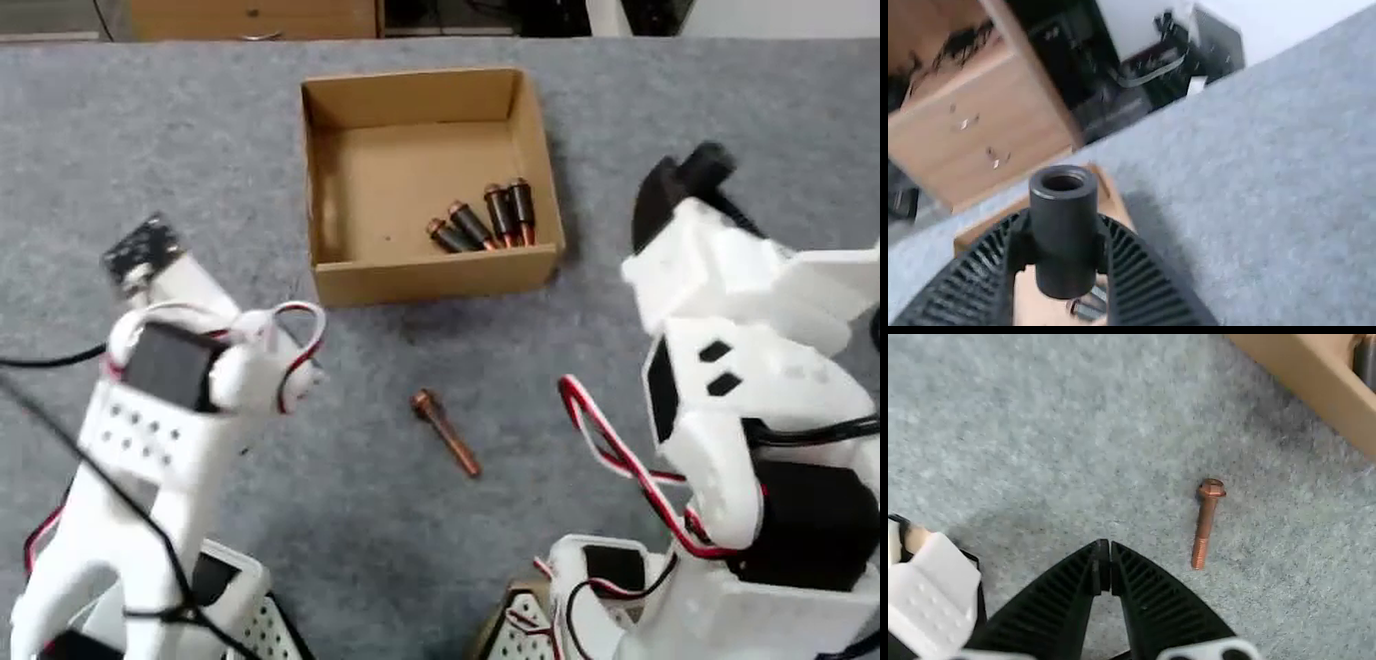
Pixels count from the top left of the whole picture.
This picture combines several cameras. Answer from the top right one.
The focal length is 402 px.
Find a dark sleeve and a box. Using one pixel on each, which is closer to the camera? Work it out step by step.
Dark sleeve: at (1063, 195), depth ≈ 11.2 cm
Box: at (1112, 199), depth ≈ 45.4 cm
Comparison: 11.2 < 45.4
Closer to the camera: dark sleeve
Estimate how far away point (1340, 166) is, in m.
0.366
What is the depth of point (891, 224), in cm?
179.1
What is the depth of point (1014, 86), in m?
1.201
